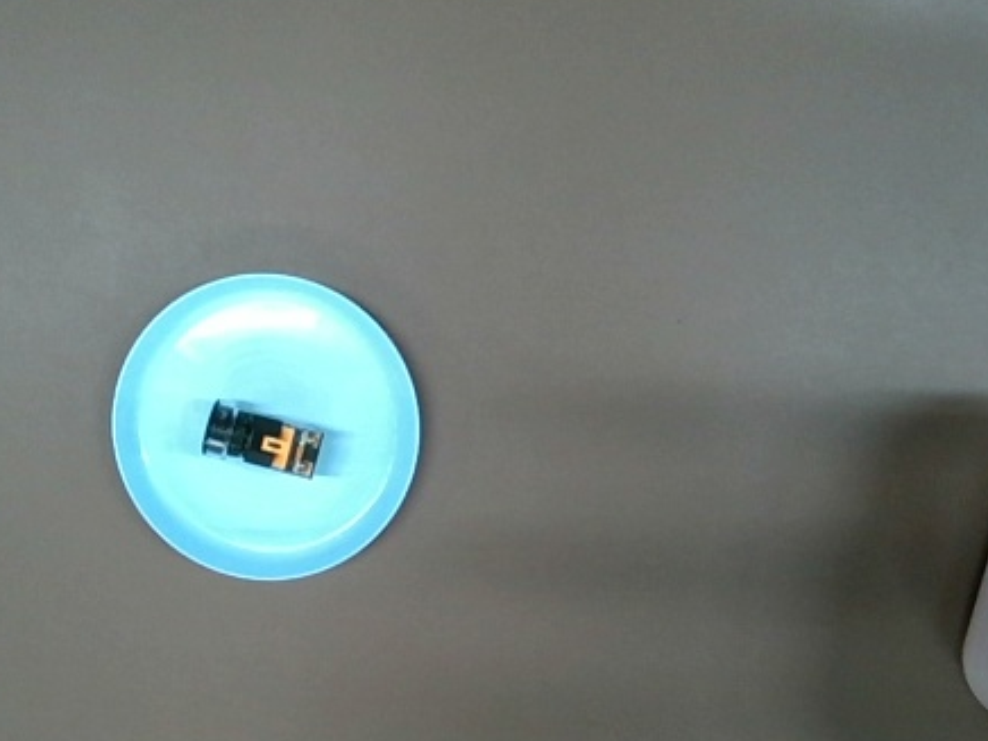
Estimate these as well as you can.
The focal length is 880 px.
1. The pale blue plate — how wide is it in reality? Reply in plain English.
It measures about 185 mm.
